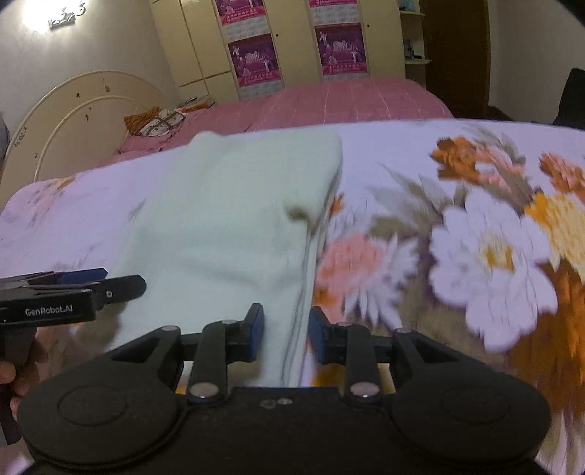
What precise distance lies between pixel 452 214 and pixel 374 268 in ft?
0.34

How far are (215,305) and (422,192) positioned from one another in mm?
223

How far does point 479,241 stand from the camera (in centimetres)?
19.6

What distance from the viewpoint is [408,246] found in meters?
0.21

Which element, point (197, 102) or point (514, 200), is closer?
point (514, 200)

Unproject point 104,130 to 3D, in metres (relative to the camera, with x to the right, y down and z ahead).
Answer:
(-1.174, -0.769, 1.343)

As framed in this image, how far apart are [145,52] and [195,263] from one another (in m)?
2.51

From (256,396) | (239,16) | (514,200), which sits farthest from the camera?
(239,16)

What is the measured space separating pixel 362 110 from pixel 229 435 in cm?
132.3

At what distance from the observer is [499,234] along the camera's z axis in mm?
196

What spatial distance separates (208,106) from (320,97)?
4.439ft

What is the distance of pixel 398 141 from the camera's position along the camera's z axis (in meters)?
0.33

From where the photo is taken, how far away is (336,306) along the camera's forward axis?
0.18 metres

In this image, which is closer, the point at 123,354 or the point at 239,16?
the point at 123,354

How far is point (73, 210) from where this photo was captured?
395 millimetres

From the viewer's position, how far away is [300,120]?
1138mm

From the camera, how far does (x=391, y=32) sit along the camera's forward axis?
1.66 m

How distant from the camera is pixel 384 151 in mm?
314

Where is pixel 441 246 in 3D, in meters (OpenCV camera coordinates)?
(0.126, -0.003, 0.202)

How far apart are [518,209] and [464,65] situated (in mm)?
3158

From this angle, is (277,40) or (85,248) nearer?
(85,248)

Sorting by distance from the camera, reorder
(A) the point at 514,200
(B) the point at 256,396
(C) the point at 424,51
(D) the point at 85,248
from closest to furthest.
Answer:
(B) the point at 256,396
(A) the point at 514,200
(D) the point at 85,248
(C) the point at 424,51

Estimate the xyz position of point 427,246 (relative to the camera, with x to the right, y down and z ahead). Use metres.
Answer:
(0.114, -0.004, 0.206)
